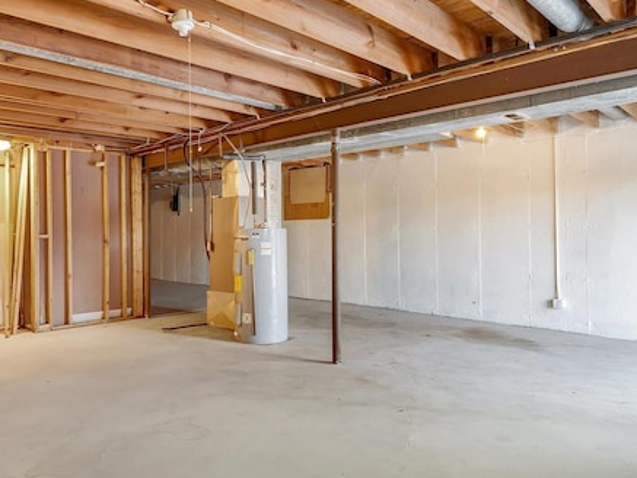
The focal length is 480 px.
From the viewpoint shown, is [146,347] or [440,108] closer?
[440,108]

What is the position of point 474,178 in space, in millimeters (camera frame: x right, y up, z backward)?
(1954, 770, -6196)

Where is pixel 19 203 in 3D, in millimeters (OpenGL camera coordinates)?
(-3394, 405, -5206)

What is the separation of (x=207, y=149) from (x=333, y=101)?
6.48 feet

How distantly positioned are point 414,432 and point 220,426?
110cm

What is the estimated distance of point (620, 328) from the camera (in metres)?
5.22

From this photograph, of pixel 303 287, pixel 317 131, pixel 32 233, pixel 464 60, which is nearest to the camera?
pixel 464 60

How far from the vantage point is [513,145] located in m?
5.87

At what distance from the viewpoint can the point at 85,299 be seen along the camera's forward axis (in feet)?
18.9

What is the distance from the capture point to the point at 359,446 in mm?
2542

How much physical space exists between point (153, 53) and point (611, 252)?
4867 mm

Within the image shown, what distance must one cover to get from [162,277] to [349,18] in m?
9.30

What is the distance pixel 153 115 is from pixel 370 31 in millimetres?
2430

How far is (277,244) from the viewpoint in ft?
15.7

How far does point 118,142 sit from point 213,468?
184 inches

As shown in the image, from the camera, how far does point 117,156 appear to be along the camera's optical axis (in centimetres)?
601

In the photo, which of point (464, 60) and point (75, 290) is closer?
point (464, 60)

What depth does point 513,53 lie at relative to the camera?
2.87 m

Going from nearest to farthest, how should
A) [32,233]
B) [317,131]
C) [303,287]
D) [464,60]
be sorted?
1. [464,60]
2. [317,131]
3. [32,233]
4. [303,287]

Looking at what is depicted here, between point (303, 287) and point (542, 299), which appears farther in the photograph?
point (303, 287)

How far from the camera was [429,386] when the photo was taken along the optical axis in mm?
3536

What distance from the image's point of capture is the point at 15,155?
5314 mm

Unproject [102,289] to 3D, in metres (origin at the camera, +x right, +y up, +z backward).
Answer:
(-2.73, -0.63, -5.89)
